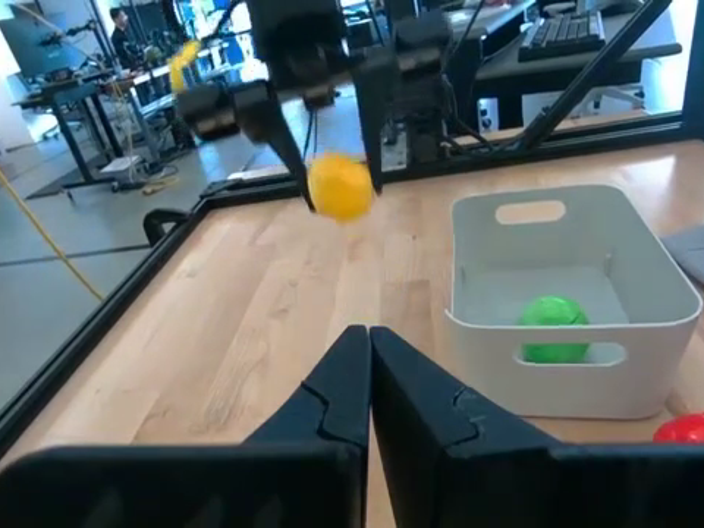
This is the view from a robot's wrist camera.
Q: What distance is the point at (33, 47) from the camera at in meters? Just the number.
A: 3.53
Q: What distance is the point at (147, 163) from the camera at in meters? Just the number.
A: 4.30
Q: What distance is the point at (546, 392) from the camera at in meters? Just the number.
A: 0.29
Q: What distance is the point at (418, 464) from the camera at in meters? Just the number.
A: 0.07
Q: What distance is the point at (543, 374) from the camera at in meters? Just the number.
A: 0.28
